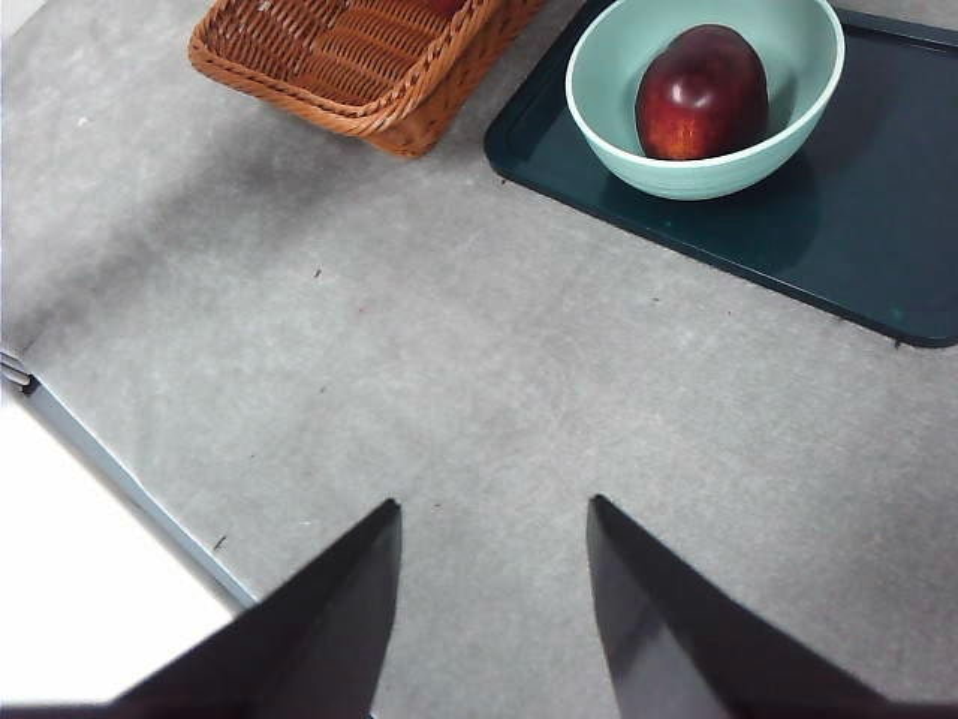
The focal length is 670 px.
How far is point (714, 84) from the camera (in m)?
0.297
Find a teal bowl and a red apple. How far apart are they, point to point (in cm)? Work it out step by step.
Teal bowl: pixel (797, 38), depth ≈ 31.5 cm
Red apple: pixel (704, 90), depth ≈ 29.8 cm
Offset in the image plane ≈ 5.7 cm
Depth offset = 31.5 − 29.8 = 1.7 cm
Total distance = √(offset in the image plane² + depth offset²) = √(5.7² + 1.7²) = 5.9 cm
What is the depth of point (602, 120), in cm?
33.8
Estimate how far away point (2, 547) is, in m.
0.385
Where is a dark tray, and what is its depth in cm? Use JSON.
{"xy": [849, 231], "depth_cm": 31.1}
